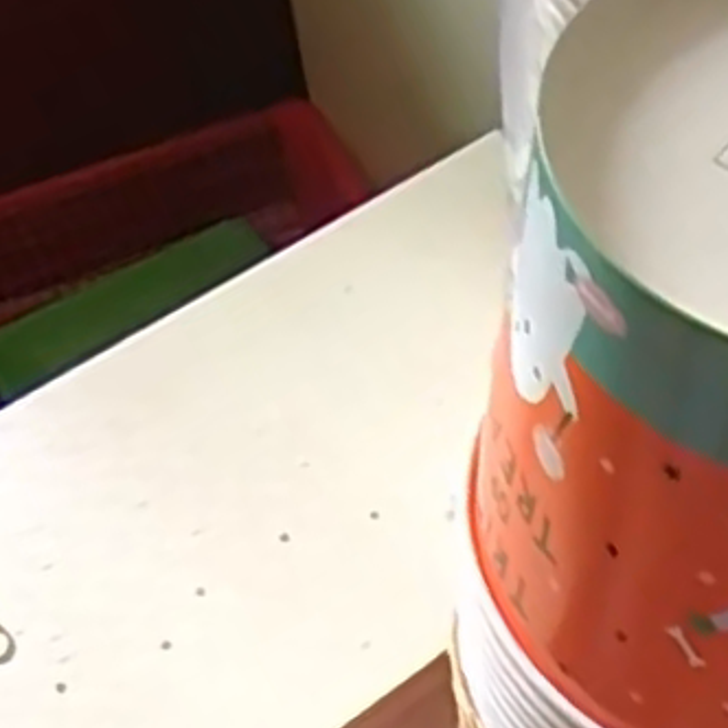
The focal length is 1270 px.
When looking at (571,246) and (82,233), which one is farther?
(82,233)

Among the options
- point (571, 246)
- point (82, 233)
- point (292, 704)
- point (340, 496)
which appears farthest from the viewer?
point (82, 233)

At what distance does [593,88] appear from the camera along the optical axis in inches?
10.26

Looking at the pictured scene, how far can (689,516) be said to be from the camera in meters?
0.236

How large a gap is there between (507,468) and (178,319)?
0.511 metres

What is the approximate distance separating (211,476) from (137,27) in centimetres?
66.2

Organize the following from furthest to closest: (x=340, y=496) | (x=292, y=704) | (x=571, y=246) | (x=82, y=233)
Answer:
(x=82, y=233) → (x=340, y=496) → (x=292, y=704) → (x=571, y=246)

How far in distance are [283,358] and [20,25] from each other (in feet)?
1.843

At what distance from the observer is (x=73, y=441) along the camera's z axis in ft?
2.367

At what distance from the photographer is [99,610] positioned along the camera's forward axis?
0.649 meters

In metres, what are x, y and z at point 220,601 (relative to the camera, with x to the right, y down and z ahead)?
(-0.074, 0.123, 0.656)

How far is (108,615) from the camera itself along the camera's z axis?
0.648 m

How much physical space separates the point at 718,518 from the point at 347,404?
50.6 centimetres

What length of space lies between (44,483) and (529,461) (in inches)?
18.62

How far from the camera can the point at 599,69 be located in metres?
0.263

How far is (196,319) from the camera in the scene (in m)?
0.779

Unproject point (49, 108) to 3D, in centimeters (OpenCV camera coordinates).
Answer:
(-29.0, -23.4, 126.2)

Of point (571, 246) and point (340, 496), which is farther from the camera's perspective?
point (340, 496)

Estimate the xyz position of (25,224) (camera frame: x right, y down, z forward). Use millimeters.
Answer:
(-291, -117, 1162)

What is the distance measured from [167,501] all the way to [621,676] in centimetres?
45.6

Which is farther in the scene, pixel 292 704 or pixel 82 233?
pixel 82 233

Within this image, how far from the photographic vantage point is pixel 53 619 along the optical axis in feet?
2.118

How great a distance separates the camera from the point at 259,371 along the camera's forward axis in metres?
0.757
